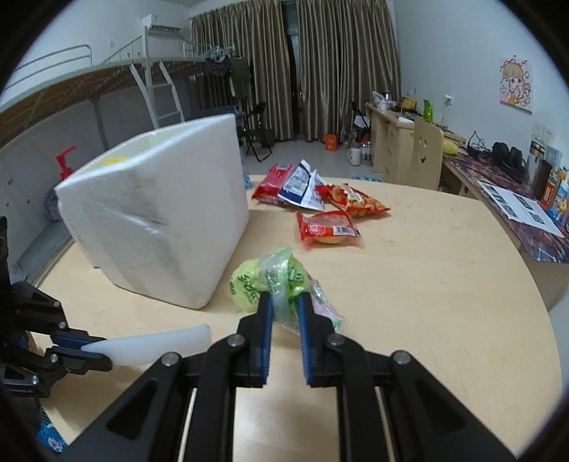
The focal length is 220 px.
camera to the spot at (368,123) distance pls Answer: The spot at (368,123) lies at roughly 234.2 centimetres from the camera.
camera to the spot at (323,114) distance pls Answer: The spot at (323,114) lies at roughly 287.9 centimetres from the camera.
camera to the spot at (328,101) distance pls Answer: The spot at (328,101) lies at roughly 271.1 centimetres from the camera.
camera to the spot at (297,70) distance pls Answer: The spot at (297,70) lies at roughly 267.2 centimetres from the camera.
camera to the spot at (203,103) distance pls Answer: The spot at (203,103) lies at roughly 308.3 centimetres from the camera.
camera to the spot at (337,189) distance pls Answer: The spot at (337,189) lies at roughly 30.9 centimetres from the camera.
